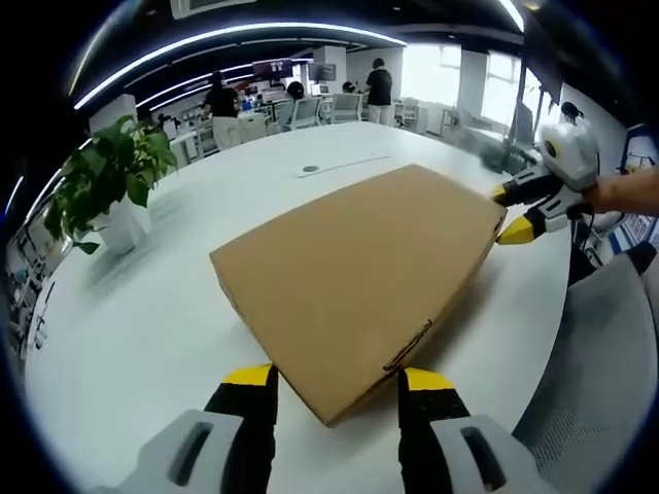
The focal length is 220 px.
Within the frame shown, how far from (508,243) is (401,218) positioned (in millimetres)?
136

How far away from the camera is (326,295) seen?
12.4 centimetres

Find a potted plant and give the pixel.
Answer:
[108, 185]

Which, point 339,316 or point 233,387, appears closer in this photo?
point 233,387

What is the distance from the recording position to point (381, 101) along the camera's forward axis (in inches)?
102.51

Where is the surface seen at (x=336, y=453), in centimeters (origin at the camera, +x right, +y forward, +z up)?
(-0.3, 13.0, -15.2)

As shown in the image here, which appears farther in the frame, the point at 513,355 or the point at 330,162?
the point at 330,162

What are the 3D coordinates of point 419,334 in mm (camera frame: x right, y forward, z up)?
(43, 107, -36)

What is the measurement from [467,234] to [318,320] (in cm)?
14.7

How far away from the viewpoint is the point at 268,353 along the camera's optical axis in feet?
0.333

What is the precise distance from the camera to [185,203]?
43.3 centimetres

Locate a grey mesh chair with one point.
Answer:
[608, 371]

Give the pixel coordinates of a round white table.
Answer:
[134, 330]

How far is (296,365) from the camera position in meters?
0.096

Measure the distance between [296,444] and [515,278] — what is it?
348 mm

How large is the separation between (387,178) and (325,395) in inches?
8.75

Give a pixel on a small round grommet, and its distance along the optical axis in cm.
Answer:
(309, 168), 50.4 cm

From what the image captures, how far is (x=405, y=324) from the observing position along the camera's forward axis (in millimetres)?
111

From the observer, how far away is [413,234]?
6.41 inches

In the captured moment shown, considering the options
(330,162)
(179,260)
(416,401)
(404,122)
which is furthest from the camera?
(404,122)

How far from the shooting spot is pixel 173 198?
471 millimetres
